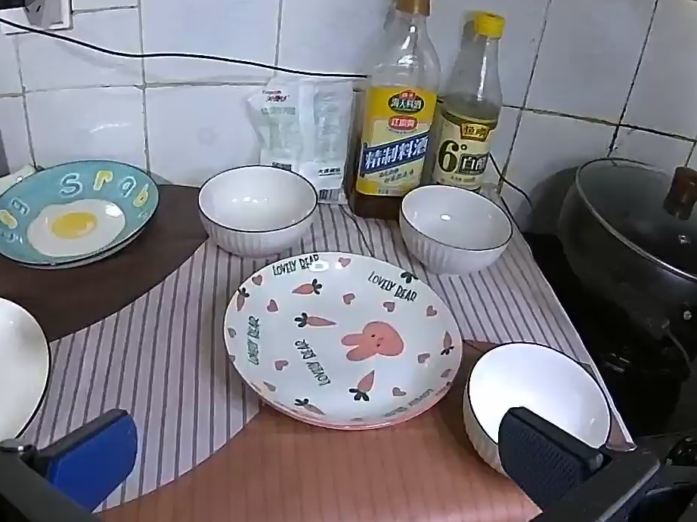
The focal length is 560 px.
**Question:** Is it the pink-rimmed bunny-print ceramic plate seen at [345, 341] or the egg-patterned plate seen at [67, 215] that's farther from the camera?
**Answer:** The egg-patterned plate is further.

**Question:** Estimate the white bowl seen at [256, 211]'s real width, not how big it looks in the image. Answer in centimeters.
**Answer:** Close to 12.1 cm.

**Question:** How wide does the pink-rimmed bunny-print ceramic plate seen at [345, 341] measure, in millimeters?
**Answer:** I'd put it at 206 mm.

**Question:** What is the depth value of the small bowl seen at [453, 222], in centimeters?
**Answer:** The camera is 62.4 cm from the small bowl seen at [453, 222].

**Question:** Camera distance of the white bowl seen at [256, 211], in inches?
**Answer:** That's 24.0 in.

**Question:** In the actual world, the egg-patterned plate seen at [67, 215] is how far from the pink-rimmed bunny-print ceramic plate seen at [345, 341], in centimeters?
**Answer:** The distance is about 36.0 cm.

